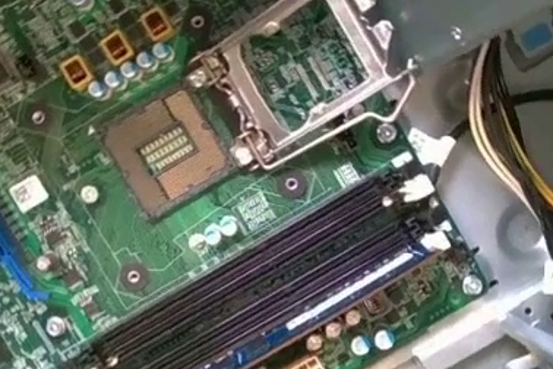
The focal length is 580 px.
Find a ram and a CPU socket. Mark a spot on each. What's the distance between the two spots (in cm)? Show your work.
Ram: at (269, 324), depth: about 23.2 cm
CPU socket: at (167, 148), depth: about 23.5 cm
Offset across the image: about 8.2 cm
Depth offset = 23.5 - 23.2 = 0.3 cm
Total distance = sqrt(offset across the image^2 + depth offset^2) = sqrt(8.2^2 + 0.3^2) = 8.2 cm
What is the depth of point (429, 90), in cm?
24.4
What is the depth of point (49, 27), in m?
0.23
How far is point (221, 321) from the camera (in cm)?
23.5
